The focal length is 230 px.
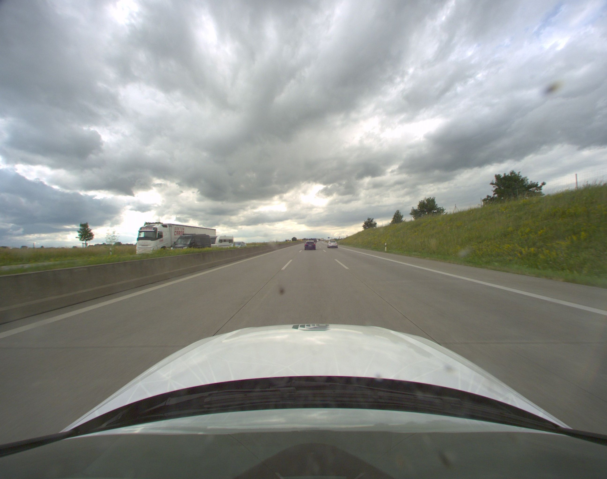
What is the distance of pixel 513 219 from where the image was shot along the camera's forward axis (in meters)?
18.8

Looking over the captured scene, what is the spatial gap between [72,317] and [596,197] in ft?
88.5

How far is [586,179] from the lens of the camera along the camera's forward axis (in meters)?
17.6

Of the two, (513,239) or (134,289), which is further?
(513,239)

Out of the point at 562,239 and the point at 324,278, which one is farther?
the point at 562,239

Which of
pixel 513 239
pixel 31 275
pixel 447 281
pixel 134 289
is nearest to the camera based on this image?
pixel 31 275

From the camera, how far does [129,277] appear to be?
7.57 meters

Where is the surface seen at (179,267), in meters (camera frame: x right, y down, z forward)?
(-5.90, 1.35, 10.48)

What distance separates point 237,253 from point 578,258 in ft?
66.7

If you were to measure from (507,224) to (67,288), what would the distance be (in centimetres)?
2531

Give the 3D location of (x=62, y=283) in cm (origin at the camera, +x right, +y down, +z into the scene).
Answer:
(-595, 110, 551)

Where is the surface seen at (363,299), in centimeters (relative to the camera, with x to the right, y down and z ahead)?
(142, 155, 577)

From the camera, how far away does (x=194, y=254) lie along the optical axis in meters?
11.9

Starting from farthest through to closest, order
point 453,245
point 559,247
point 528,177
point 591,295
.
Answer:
point 528,177
point 453,245
point 559,247
point 591,295

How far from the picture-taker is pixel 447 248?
21.3 meters

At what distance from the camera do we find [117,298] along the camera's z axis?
6.26m

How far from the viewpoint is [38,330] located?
4058 mm

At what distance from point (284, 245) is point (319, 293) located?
4369 cm

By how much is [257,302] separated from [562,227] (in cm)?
1874

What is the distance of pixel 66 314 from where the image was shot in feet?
16.1

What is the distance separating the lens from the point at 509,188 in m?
30.0

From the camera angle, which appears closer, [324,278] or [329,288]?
[329,288]

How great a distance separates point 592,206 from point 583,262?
7.25 meters
